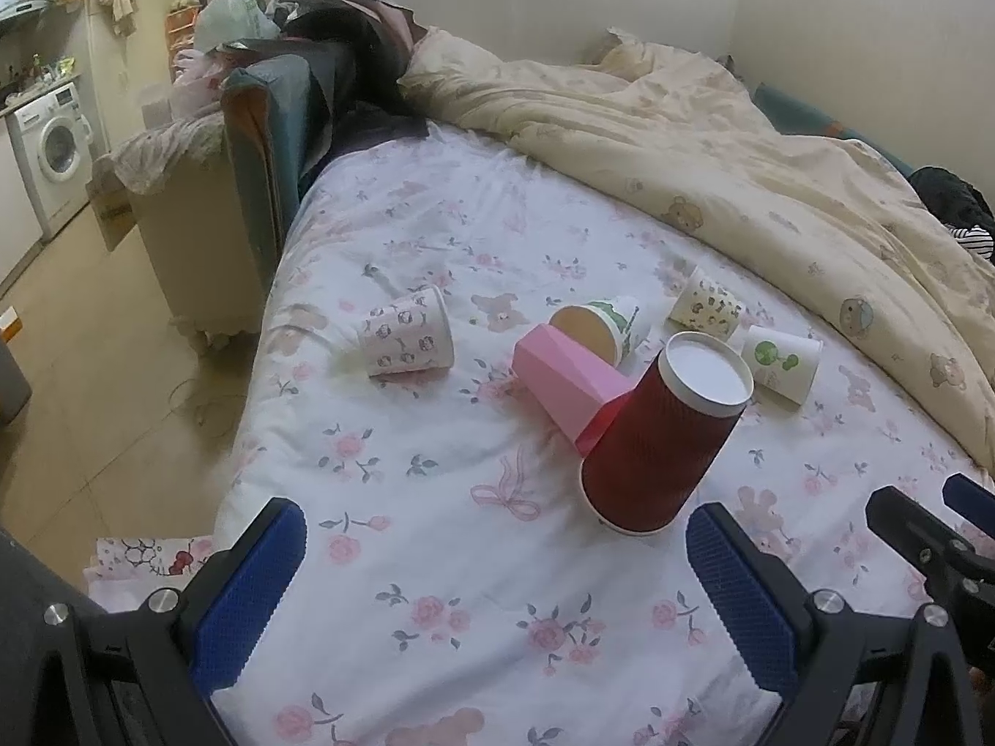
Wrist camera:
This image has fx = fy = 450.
[INFO] the dark red ribbed cup at [665, 438] camera range: 24.5 centimetres.
[INFO] the pink kitty-print cup at [404, 333] camera range: 34.2 centimetres.
[INFO] the pink kitty-print cup at [404, 333] aperture needed: 7.1 centimetres.
